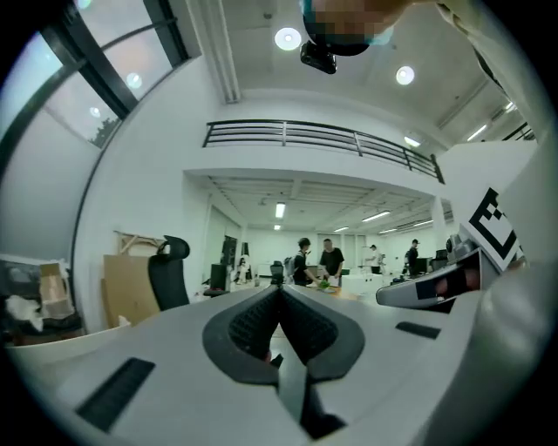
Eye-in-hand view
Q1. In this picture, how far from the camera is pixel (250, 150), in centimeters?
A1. Estimated at 205.9 cm.

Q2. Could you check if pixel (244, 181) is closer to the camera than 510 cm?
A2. yes

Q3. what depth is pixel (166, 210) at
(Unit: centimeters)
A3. I'd say 167.2 cm.

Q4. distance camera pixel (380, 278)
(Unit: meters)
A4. Roughly 4.127 m from the viewpoint.

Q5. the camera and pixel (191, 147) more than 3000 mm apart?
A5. no

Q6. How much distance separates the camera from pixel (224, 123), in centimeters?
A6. Somewhere near 238.7 cm.

